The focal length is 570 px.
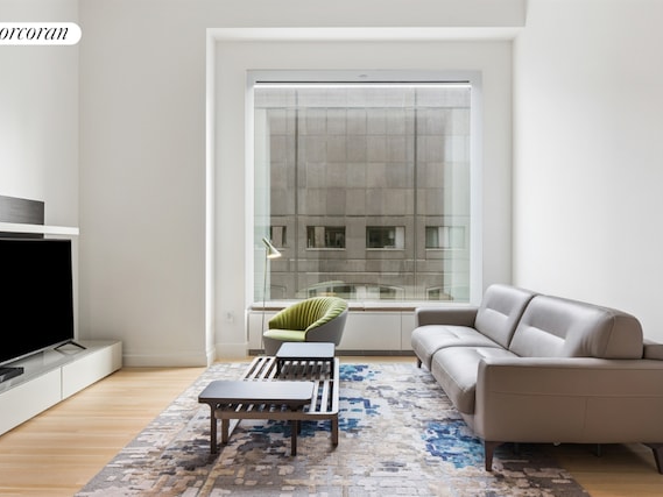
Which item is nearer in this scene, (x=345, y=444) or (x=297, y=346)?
(x=345, y=444)

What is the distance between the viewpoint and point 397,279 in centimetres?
621

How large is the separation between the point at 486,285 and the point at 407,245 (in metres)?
0.93

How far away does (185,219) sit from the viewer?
18.1ft

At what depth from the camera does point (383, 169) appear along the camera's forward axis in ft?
20.3

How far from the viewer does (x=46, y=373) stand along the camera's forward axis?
405 cm

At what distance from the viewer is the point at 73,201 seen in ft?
17.8

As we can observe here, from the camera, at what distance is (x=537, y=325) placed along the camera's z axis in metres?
3.93

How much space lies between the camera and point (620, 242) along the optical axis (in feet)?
12.1

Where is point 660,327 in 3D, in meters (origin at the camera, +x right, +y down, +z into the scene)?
(1.87, 0.45, 3.26)

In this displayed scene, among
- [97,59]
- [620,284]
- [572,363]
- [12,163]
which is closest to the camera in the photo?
[572,363]

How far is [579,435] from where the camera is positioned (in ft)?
9.82

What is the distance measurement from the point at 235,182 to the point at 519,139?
292 cm

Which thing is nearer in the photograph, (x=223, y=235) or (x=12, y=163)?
(x=12, y=163)

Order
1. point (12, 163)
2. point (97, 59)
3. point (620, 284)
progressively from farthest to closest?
1. point (97, 59)
2. point (12, 163)
3. point (620, 284)

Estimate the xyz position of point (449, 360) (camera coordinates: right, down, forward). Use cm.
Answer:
(79, 75, 382)

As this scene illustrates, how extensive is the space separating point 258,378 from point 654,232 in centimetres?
263

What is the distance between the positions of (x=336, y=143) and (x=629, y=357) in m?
3.90

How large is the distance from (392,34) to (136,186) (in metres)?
2.95

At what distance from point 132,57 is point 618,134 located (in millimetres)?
4329

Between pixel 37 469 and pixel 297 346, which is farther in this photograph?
pixel 297 346

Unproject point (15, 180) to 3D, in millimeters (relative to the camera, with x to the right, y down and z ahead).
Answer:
(-2490, -533, 4478)

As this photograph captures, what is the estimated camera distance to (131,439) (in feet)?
11.4
